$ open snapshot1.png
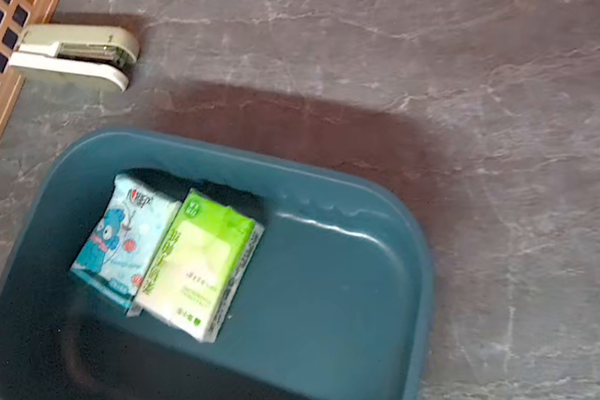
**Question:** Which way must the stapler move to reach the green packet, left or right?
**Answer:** right

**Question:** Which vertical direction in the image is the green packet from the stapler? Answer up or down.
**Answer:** down

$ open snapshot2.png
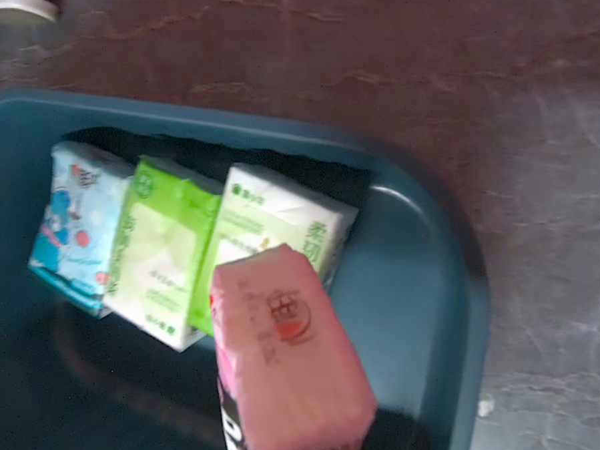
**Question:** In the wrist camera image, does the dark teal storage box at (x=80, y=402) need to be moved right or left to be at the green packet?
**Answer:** right

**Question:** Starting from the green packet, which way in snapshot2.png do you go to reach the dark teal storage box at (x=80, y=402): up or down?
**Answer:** down

